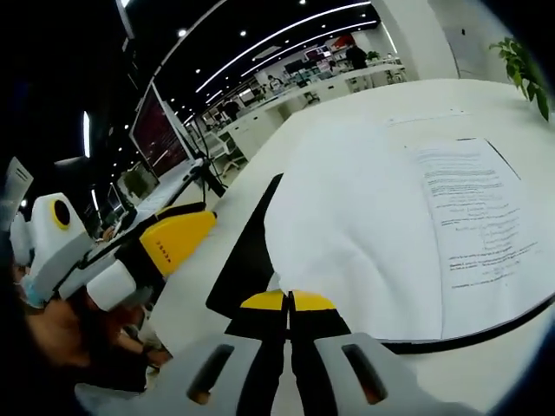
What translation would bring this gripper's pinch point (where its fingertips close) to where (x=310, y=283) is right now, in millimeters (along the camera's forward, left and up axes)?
(42, -22, -8)

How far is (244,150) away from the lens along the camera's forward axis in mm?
2734

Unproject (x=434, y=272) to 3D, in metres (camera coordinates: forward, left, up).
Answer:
(0.116, -0.132, -0.053)

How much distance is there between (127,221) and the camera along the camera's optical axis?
1.449 feet

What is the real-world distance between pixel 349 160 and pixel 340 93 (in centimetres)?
207.7

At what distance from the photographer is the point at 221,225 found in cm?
38.9

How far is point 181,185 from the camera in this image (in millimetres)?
348

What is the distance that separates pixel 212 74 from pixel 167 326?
19.809ft

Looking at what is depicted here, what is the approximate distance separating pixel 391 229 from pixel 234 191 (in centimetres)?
41.8

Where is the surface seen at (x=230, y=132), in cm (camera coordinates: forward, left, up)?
(259.6, 85.3, 126.5)

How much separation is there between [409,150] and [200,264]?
0.43 meters

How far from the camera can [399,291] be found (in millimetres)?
125

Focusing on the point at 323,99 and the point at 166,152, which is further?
the point at 323,99

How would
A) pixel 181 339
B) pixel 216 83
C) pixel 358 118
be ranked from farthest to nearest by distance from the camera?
pixel 216 83 > pixel 358 118 > pixel 181 339

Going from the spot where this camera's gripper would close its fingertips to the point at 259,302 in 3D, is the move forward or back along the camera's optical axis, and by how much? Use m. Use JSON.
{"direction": "back", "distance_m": 0.032}

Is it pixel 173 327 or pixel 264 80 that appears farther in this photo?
pixel 264 80

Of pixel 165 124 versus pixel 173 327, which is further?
pixel 165 124

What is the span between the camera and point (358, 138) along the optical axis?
0.37 m

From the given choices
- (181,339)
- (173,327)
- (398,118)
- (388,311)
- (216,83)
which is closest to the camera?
(388,311)

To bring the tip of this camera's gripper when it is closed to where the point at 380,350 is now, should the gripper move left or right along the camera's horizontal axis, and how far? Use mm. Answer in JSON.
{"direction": "right", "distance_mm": 32}

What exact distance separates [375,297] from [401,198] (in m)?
0.13

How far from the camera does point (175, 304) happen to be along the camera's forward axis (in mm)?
267

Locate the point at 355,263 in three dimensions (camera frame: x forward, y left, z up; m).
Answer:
(0.168, -0.071, -0.050)

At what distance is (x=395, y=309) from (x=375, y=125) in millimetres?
430

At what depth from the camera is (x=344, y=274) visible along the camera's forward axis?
0.16 m

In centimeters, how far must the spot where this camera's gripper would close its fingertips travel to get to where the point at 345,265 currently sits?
7.3

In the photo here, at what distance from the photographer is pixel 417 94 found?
0.44 m
